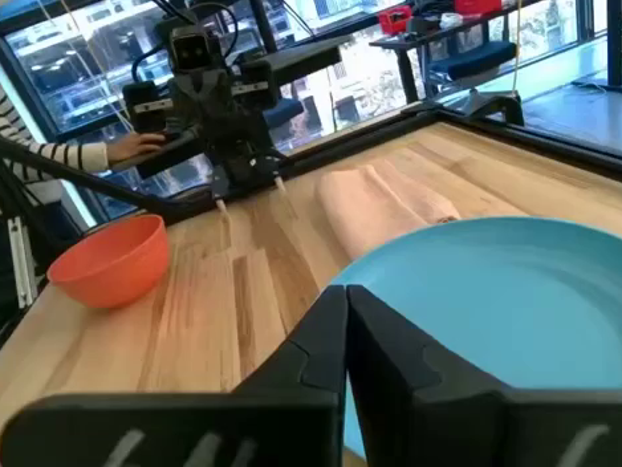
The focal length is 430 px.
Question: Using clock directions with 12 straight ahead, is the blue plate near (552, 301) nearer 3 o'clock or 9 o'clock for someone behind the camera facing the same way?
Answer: 3 o'clock

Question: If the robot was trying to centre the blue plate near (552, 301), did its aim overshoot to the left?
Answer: Yes

